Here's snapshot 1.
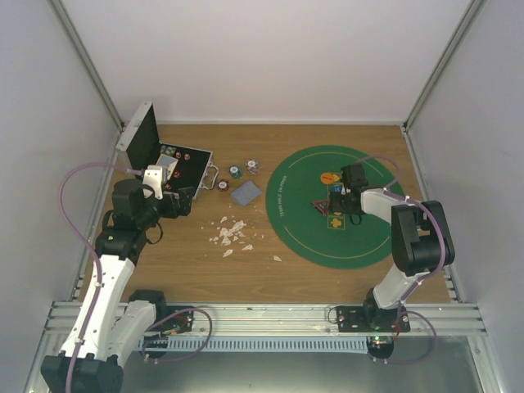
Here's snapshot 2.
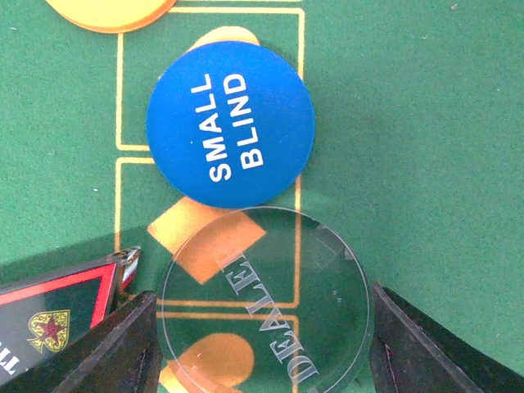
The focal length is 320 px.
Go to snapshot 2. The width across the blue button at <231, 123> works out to 49 millimeters.
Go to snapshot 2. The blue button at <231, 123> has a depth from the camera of 91 millimeters.
